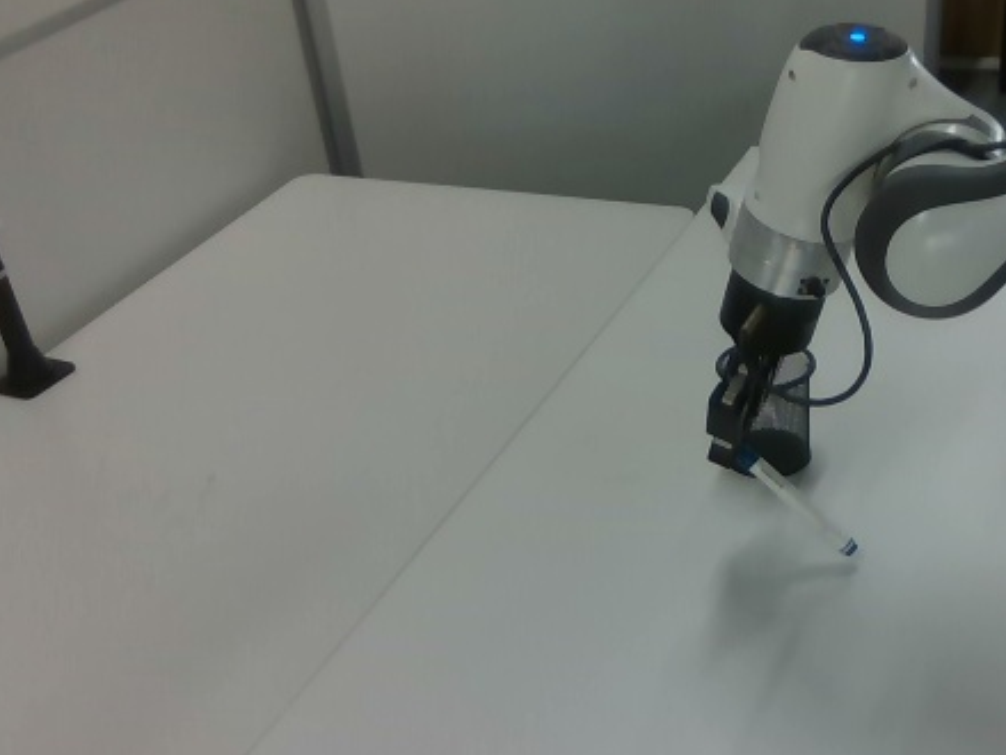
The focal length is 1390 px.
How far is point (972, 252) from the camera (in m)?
0.861
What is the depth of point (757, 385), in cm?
107.6
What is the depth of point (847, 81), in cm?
89.8
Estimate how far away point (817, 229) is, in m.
0.965
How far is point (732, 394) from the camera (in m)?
1.046
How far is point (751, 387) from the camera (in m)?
1.064
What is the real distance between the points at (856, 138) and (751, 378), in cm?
20.4
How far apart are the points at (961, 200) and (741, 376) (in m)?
0.250
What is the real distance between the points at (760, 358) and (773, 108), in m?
0.188
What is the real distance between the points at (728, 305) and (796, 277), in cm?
6.9
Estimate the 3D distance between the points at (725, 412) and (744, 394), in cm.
3.3
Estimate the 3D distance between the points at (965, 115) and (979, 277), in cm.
13.2
